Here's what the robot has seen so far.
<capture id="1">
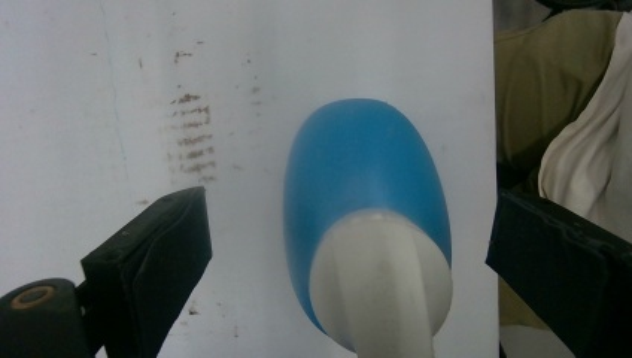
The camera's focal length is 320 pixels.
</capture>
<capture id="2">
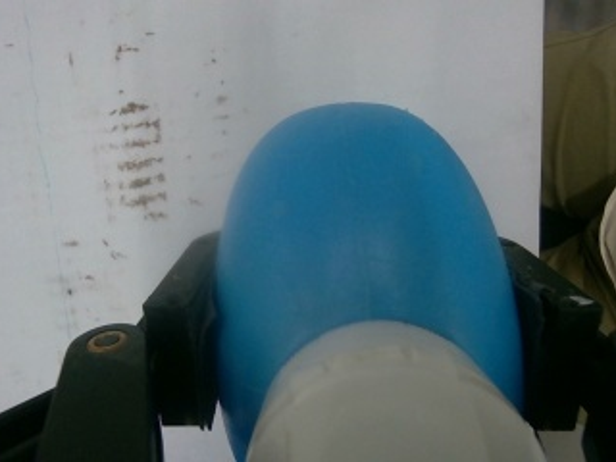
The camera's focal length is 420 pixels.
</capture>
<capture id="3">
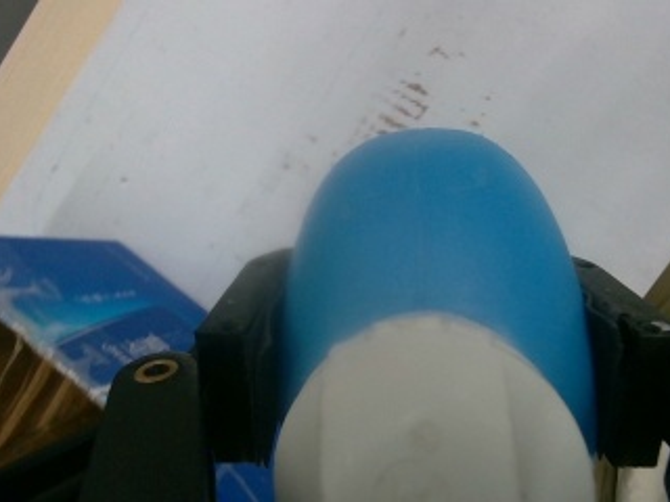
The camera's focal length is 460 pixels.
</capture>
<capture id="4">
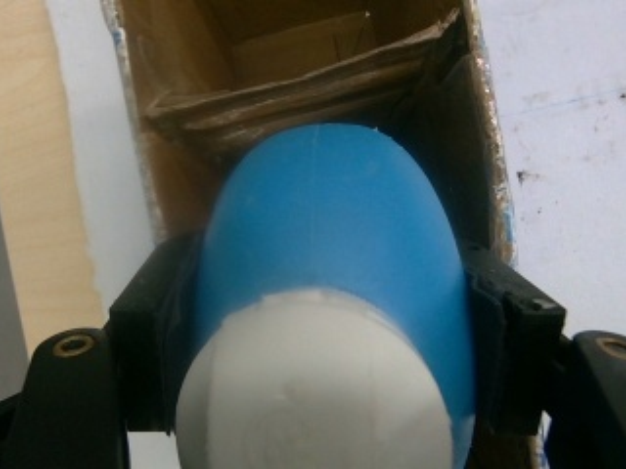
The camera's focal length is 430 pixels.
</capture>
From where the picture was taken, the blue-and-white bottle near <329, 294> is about 7 cm away.
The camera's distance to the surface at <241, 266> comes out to 8 cm.
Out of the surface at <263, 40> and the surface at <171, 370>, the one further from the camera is the surface at <263, 40>.
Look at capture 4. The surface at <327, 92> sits 16 cm from the camera.
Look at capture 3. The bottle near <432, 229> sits 8 cm from the camera.
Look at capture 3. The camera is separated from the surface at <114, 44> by 42 cm.
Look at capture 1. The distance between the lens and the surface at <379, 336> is 7 cm.
